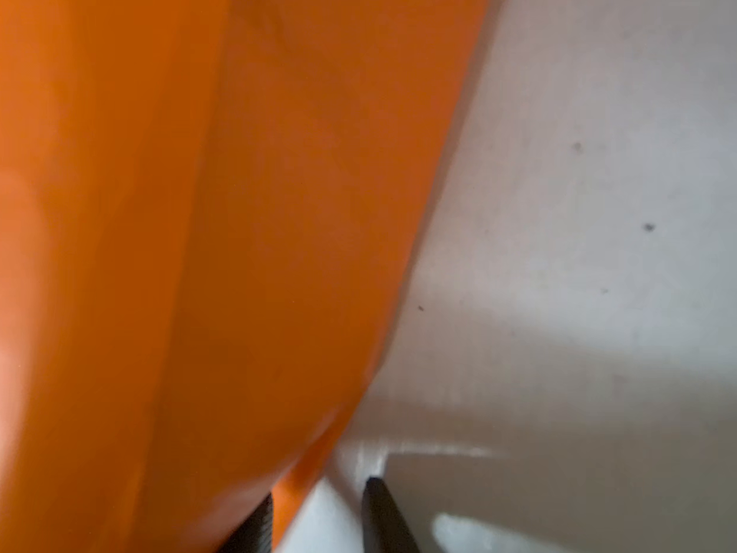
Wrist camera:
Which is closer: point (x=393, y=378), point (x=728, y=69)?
point (x=728, y=69)
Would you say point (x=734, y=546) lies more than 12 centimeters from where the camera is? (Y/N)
N
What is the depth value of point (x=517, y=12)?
about 8.3 centimeters
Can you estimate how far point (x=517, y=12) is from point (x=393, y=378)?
about 7.6 centimeters
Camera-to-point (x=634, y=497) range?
about 7.6 centimeters
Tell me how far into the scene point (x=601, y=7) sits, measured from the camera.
about 7.6 centimeters
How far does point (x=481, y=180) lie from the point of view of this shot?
about 8.7 centimeters
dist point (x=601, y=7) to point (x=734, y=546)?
about 8.5 centimeters
